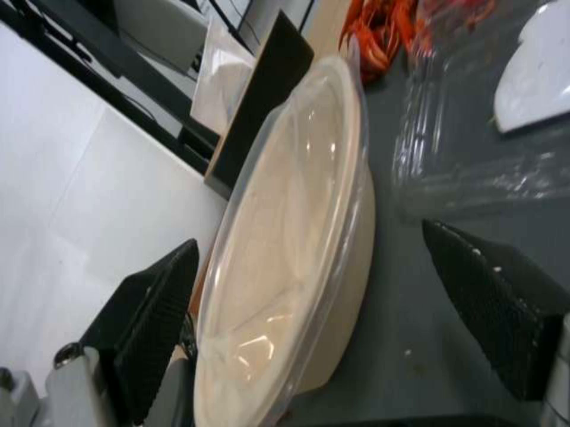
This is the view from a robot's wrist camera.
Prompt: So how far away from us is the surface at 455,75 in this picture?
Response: about 22.1 centimeters

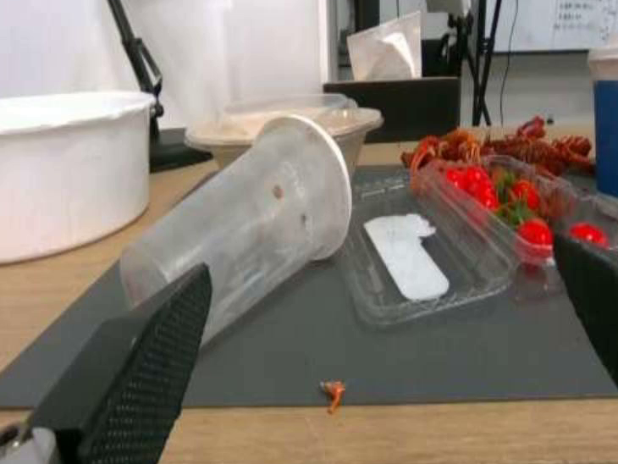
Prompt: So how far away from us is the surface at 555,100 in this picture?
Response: about 262.2 centimeters

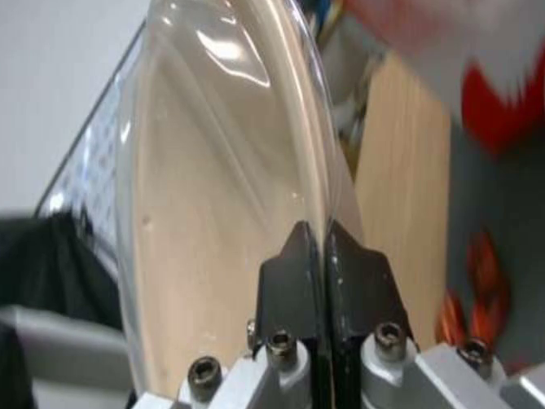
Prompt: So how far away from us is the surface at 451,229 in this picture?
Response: about 38.8 centimeters

